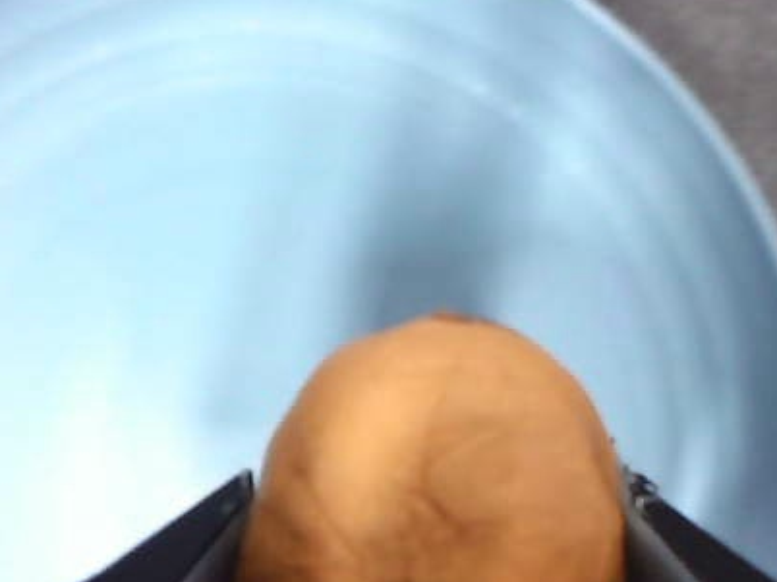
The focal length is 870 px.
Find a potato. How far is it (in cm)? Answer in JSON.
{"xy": [430, 555], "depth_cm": 9.1}
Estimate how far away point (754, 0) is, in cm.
16.5
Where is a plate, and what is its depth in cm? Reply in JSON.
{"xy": [155, 140], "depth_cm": 15.6}
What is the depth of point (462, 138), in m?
0.16
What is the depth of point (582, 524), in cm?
9.8
